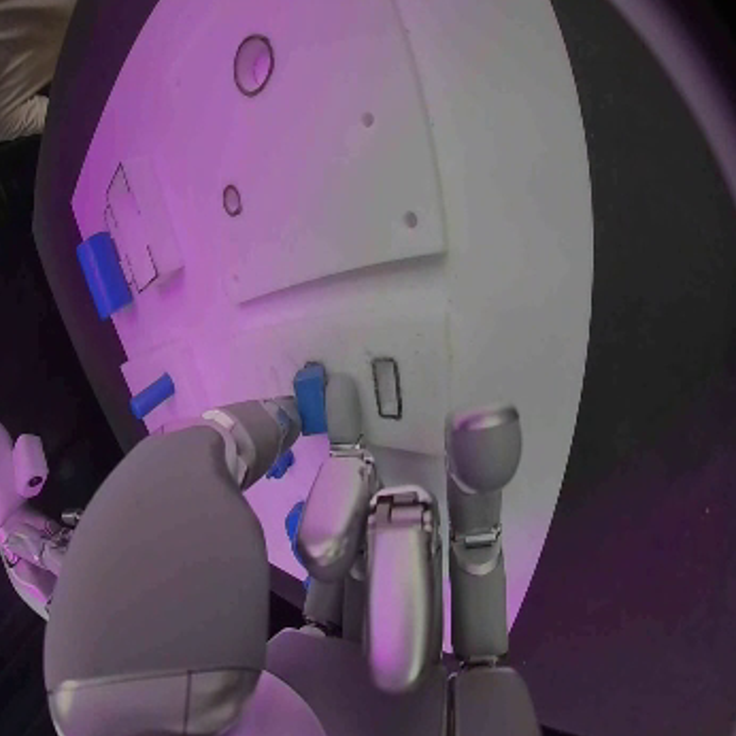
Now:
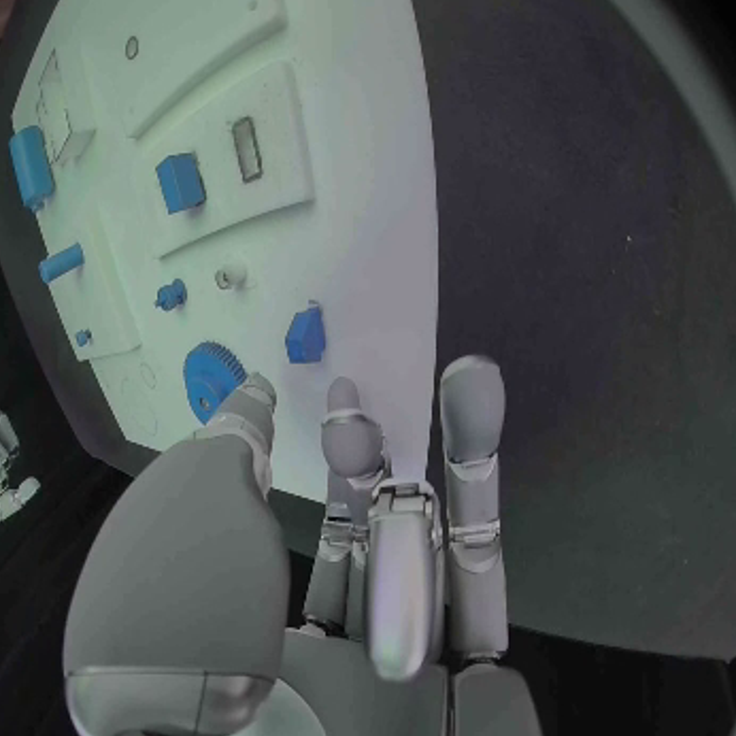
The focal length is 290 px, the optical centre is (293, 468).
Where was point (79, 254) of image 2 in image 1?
[170, 385]
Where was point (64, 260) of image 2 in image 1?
[155, 393]
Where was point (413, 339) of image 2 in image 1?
[514, 563]
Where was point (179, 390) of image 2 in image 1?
[276, 522]
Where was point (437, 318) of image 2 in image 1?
[537, 552]
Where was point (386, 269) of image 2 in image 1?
[503, 515]
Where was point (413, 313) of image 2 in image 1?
[519, 548]
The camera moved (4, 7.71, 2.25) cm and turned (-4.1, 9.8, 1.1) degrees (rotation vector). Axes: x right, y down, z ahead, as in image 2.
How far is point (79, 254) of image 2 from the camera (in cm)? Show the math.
Same point in image 1: (170, 385)
Lens distortion: too large to triangulate
Depth by eye ≈ 17.2 cm
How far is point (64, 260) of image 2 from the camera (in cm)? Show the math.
Same point in image 1: (155, 393)
Lens distortion: too large to triangulate
Depth by eye ≈ 16.4 cm
